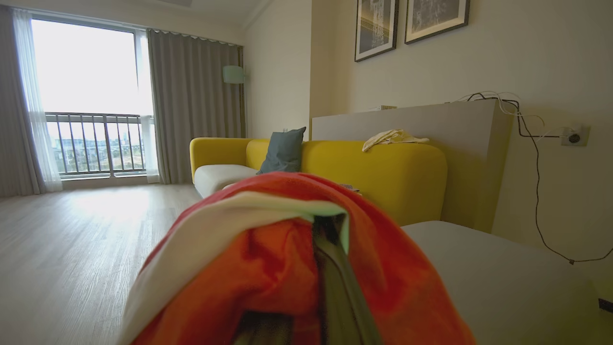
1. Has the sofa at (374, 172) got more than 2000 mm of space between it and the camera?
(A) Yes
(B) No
(B)
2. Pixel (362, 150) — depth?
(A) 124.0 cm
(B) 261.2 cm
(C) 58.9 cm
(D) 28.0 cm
(A)
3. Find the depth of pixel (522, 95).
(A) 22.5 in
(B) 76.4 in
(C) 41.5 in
(C)
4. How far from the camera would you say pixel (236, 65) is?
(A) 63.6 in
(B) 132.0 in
(B)
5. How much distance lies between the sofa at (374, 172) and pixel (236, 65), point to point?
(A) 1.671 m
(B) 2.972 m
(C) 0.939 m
(B)
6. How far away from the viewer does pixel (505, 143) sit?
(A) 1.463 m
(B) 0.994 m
(B)
